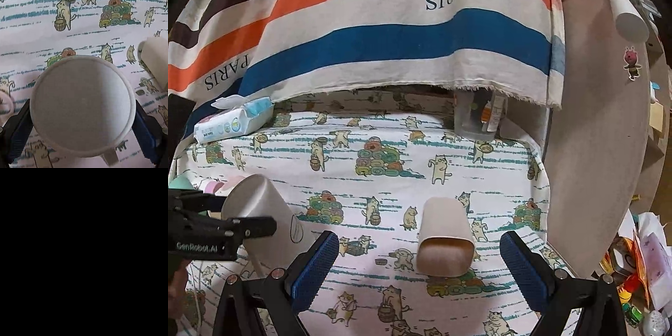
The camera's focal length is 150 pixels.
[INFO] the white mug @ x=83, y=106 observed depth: 9.3 cm
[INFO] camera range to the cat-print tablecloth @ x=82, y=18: 21.4 cm
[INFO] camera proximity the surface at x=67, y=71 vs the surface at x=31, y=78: the surface at x=67, y=71
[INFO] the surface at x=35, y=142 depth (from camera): 18.3 cm
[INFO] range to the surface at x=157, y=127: 7.8 cm
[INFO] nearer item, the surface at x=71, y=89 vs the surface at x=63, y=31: the surface at x=71, y=89
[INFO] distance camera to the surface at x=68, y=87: 9.9 cm
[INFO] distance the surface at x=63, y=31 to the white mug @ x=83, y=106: 16.1 cm
